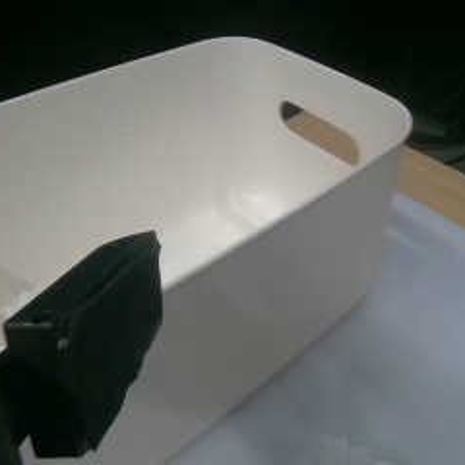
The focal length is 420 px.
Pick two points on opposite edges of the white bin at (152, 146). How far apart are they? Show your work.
Actual span ≈ 22.8 cm
Opposite edges: (108, 71), (218, 418)
Apparent span = √((218 − 108)² + (418 − 71)²) = 364 px
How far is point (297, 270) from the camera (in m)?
0.21
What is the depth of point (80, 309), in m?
0.06
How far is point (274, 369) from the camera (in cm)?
26.1
